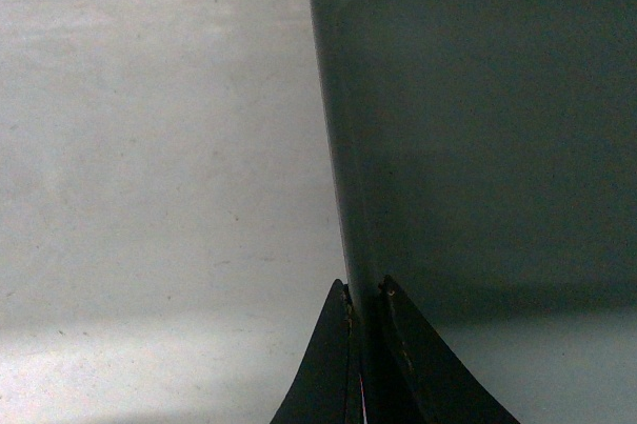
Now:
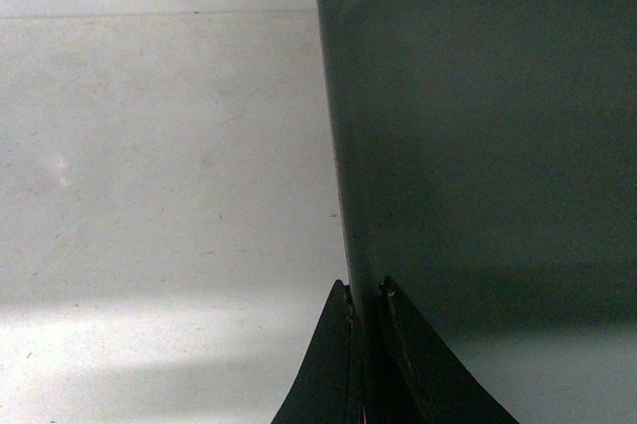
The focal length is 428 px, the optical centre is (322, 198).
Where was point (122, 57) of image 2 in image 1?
[117, 41]
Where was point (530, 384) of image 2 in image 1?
moved
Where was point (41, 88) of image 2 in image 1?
[24, 77]
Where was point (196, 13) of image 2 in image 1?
out of view
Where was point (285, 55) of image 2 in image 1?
[303, 36]
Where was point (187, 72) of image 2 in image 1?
[192, 56]
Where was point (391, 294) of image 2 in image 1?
on the gripper
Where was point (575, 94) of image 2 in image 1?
out of view
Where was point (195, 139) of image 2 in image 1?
[203, 129]
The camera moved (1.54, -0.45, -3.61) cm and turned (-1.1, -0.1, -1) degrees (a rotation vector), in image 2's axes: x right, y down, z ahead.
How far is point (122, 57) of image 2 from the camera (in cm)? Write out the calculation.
Same point in image 1: (117, 41)
Lens distortion: small
Without the rotation = (117, 41) rotated by (1.1, 0.1, 1) degrees = (119, 28)
Shift in y = 28 - 57 = -29 px
Pixels from centre = 28 - 198 = -170 px
Depth = (focal length * move down - pixels from centre * move ahead) / shift = (428 * (-0.45) - (-170) * (-3.61)) / (-29) = (-192.6 - 613.7) / (-29) = -806.3 / (-29) = 27.8 cm
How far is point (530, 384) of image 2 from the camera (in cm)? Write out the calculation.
Same point in image 1: it moved, so can't triangulate
Depth ~ 9.5 cm
